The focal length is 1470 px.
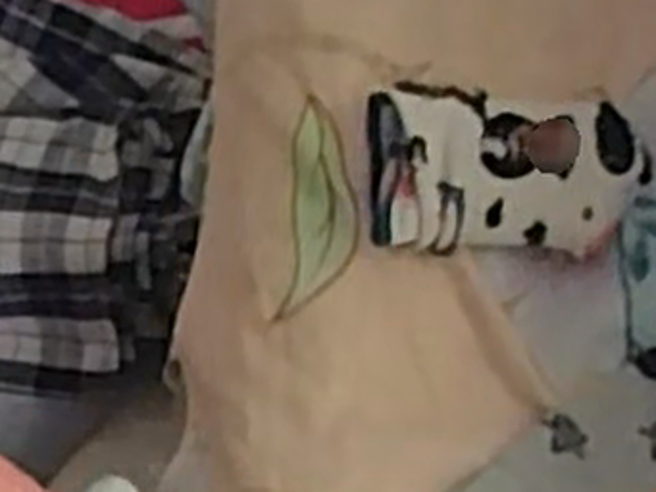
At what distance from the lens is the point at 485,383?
720 mm

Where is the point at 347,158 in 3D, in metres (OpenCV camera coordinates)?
(0.010, -0.046, 0.765)

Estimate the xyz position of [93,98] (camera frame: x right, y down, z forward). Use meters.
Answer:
(-0.193, -0.121, 1.195)

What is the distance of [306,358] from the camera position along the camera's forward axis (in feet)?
2.443

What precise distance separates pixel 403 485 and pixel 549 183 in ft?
0.549

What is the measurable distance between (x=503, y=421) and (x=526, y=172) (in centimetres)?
12.8

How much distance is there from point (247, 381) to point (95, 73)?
52.6 cm

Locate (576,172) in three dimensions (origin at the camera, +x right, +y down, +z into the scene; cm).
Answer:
(12.4, -3.7, 74.5)

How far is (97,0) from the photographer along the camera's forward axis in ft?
4.093

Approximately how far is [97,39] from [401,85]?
52.3 centimetres

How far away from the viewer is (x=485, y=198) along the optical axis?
0.738 metres

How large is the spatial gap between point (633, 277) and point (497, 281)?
0.247ft

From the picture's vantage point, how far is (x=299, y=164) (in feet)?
2.543

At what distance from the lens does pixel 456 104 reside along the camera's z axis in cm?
74.1

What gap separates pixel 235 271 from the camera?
2.603ft

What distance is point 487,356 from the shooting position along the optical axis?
723mm

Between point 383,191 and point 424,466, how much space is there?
13.9 centimetres

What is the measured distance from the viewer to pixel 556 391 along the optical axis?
72.3 centimetres
